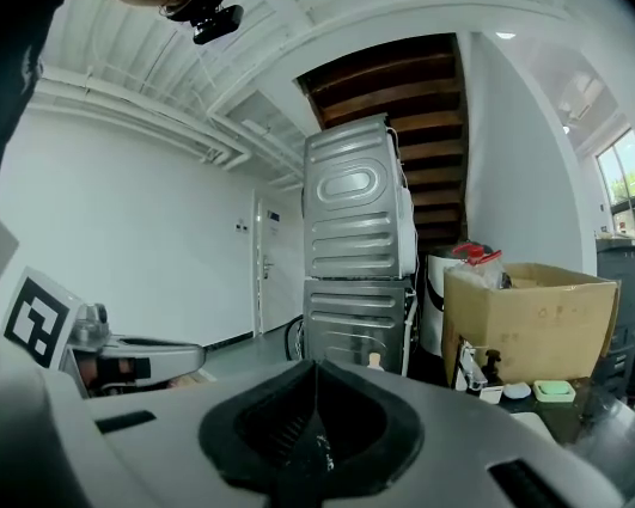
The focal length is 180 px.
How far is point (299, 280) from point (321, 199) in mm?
2426

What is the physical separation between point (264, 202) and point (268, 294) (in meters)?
1.388

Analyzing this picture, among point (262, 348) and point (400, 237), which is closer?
point (400, 237)

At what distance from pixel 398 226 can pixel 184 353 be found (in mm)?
797

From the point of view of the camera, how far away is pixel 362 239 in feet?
2.636

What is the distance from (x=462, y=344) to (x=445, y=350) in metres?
0.438

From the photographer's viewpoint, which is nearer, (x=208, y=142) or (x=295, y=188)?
(x=208, y=142)

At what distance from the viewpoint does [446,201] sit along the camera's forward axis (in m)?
1.700

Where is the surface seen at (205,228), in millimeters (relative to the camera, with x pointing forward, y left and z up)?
(1871, 1280, 304)

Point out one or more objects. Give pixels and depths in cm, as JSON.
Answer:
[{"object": "small pale bottle", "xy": [376, 361], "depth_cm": 43.3}]

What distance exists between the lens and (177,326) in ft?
4.902

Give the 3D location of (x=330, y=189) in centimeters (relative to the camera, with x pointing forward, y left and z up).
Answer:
(89.8, -6.7, 32.9)

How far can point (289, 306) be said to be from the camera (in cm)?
294.2

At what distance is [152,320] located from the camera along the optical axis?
129.4 cm

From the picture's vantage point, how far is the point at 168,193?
4.991 ft

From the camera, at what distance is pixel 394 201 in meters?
0.750

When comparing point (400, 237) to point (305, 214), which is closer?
point (400, 237)

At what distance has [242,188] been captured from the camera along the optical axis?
7.666 ft
